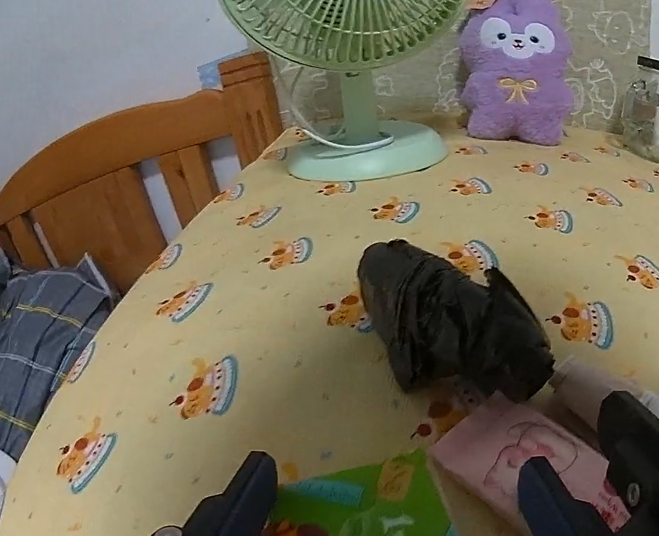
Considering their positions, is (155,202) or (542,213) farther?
(155,202)

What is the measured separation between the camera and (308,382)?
170mm

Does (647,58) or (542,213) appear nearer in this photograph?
(542,213)

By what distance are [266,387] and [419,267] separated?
86 millimetres

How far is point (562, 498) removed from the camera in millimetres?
60

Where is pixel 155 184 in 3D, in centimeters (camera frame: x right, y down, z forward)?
(-33.3, -17.1, 69.8)

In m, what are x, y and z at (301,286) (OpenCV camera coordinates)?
(-0.016, 0.011, 0.233)

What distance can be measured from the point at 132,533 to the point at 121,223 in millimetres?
744

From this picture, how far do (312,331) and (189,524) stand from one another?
132 millimetres

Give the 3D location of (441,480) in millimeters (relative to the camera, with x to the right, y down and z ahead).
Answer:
(38, 73, 119)

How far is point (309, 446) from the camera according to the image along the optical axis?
142mm

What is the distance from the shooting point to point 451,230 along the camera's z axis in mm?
262

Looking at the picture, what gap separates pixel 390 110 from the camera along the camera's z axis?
0.558 m

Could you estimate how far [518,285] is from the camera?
20.0 cm

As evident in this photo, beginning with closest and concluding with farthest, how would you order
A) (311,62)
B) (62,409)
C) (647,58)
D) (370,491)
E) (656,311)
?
(370,491)
(656,311)
(62,409)
(311,62)
(647,58)

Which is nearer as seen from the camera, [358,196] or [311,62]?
[311,62]

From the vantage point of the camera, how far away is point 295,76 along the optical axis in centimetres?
55.2

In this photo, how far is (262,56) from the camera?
0.521m

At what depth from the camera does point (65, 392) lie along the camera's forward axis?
19.7 centimetres

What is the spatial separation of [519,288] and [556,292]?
0.022 meters

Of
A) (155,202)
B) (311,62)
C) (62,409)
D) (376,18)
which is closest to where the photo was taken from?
(62,409)

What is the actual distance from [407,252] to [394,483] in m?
0.095

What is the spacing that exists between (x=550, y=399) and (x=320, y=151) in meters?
0.332
